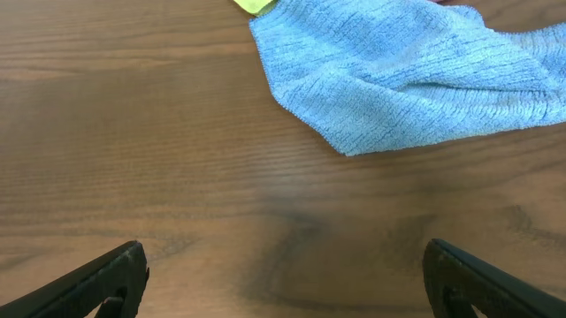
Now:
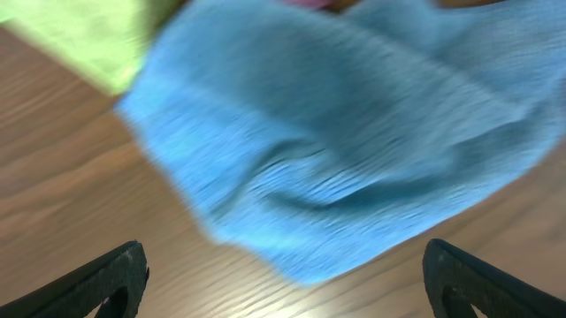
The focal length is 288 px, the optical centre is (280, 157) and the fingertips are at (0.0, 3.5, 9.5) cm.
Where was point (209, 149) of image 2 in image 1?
[297, 52]
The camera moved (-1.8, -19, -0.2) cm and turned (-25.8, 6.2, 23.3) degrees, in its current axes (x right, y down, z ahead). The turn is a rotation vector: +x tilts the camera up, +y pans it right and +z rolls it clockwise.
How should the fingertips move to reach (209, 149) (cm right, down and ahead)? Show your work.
Same point in image 1: (297, 52)
Lens distortion: small
Corrected for the turn = (297, 52) rotated by (25.8, -6.2, -23.3) degrees = (176, -127)
Shift in y = -127 - 149 = -276 px
Pixels from centre = -127 - 157 = -284 px
Depth = (focal length × move down - pixels from centre × move ahead) / shift = (288 × (-19) - (-284) × (-0.2)) / (-276) = (-5472 - 56.8) / (-276) = -5528.8 / (-276) = 20.0 cm
Right of the camera = (x - centre x) × depth / focal length = (209 - 280) × 20.0 / 288 = -4.9 cm
Down from the camera = (y - centre y) × depth / focal length = (149 - 157) × 20.0 / 288 = -0.6 cm
Offset = (right, down, depth) - fingertips = (-4.9, -0.6, 20.0) - (0.0, 3.5, 9.5) = (-4.9, -4.1, 10.5) cm
Between the fingers? no
